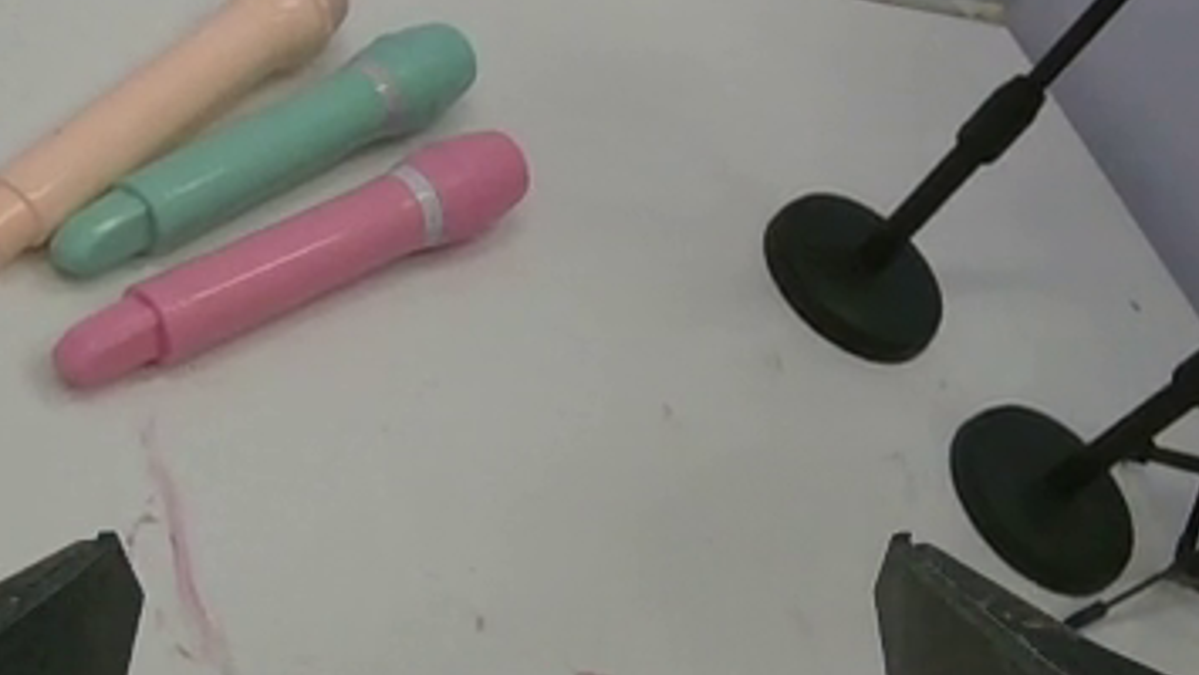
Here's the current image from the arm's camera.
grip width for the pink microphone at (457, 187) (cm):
3.4
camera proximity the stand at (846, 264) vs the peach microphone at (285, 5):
peach microphone
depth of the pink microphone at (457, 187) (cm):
58.0
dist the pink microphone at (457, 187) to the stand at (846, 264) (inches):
9.6
